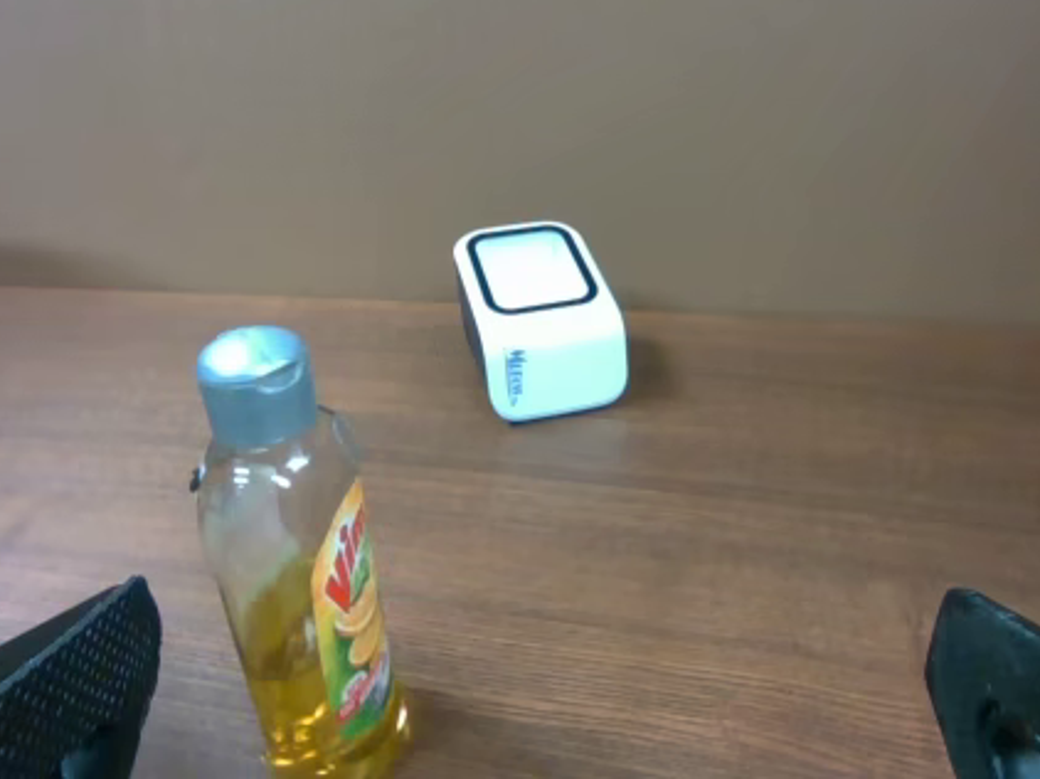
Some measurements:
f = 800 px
- How wide is the white barcode scanner where the fingers would close on it?
- Roughly 9.4cm.
- Which is closer to where the photo was taken from, the bottle at pixel (282, 496) or the white barcode scanner?
- The closer one is the bottle.
- What's the length of the vector from the white barcode scanner at pixel (543, 319) to the bottle at pixel (282, 496)?
- Looks like 27.2cm.
